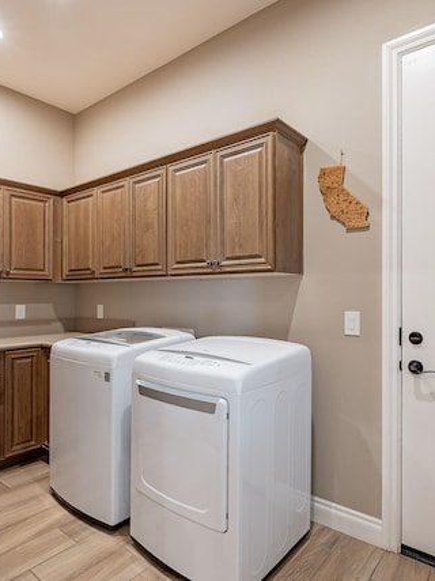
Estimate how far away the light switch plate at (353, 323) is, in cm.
206.8
